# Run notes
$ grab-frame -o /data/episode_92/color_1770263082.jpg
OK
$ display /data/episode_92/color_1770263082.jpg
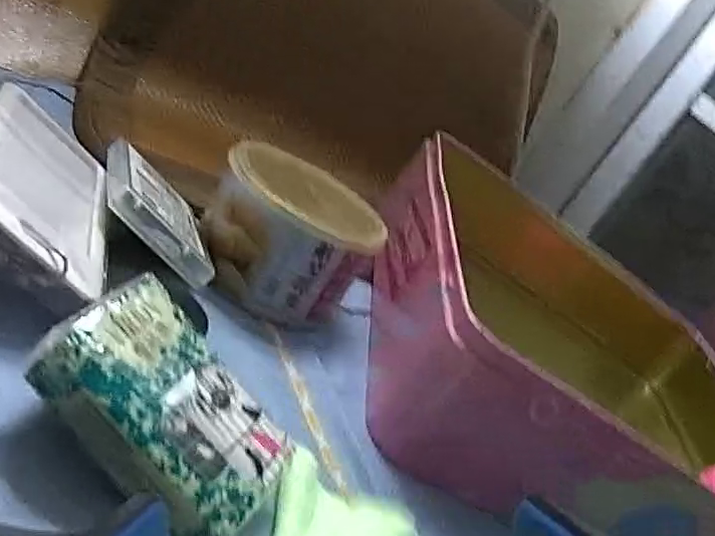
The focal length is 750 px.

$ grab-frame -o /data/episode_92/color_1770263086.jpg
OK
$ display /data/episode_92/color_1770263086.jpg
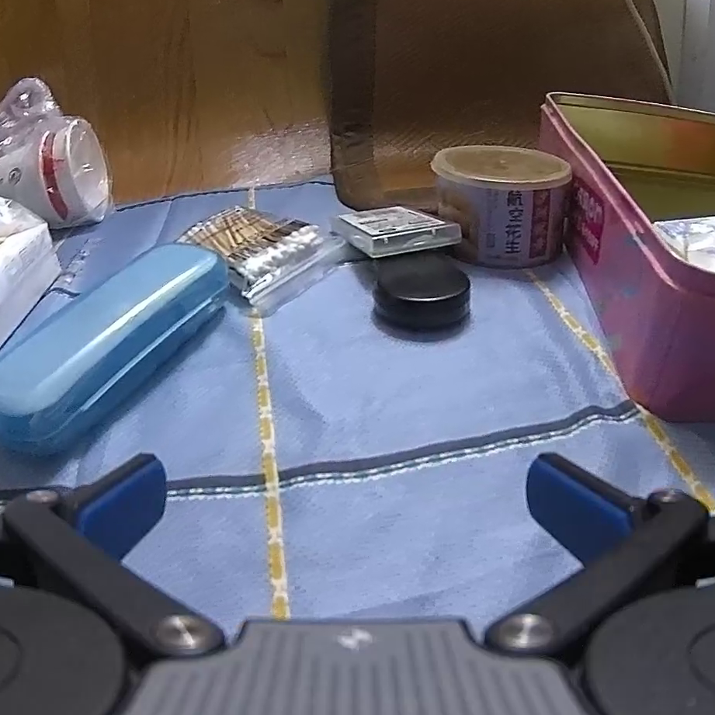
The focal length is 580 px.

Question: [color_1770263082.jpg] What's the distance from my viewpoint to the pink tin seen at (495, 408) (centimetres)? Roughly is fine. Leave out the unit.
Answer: 30

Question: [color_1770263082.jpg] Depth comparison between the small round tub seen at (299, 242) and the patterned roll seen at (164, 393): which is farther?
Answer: small round tub

